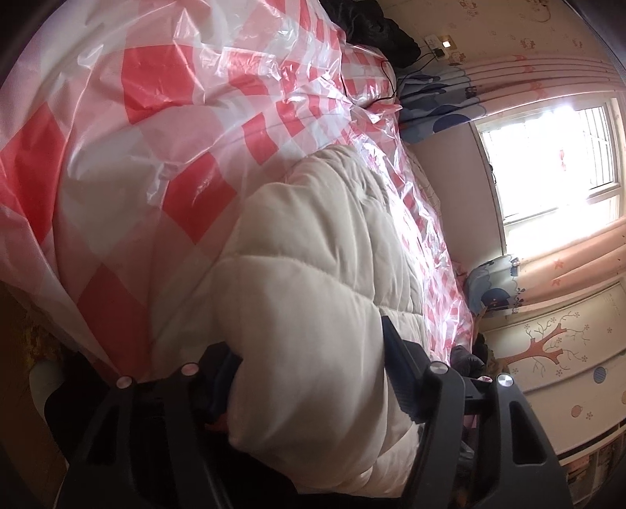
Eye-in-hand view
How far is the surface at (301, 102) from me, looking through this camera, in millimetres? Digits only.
325
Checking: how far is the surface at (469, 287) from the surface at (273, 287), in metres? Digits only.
1.623
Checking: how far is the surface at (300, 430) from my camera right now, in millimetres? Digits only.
73
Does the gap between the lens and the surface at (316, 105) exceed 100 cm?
Nope.
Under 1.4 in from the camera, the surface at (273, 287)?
Nope.
